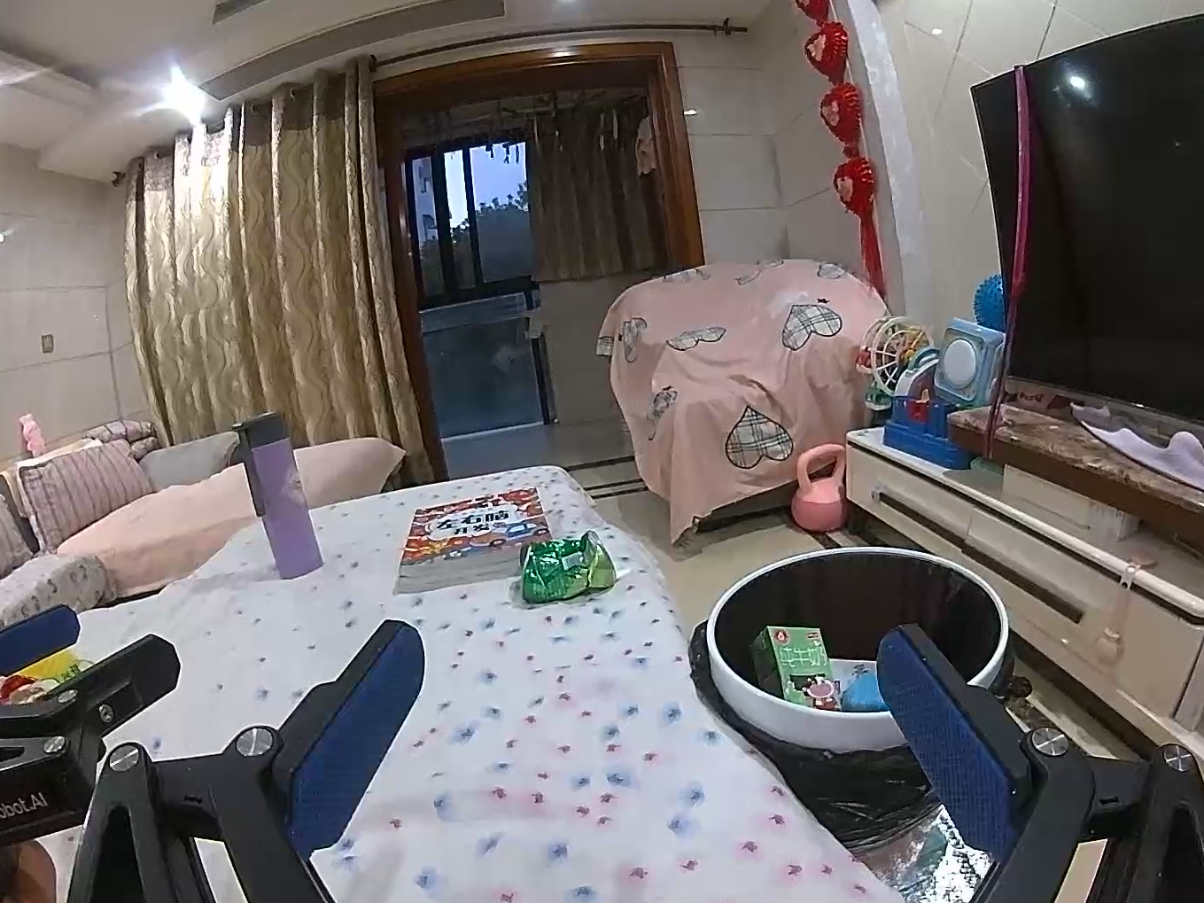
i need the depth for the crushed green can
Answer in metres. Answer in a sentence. The crushed green can lies at roughly 0.471 metres from the camera.
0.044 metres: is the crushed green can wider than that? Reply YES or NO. YES.
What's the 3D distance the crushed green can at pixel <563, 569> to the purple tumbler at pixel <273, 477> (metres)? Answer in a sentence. Going straight from the crushed green can at pixel <563, 569> to the purple tumbler at pixel <273, 477> covers 0.368 metres.
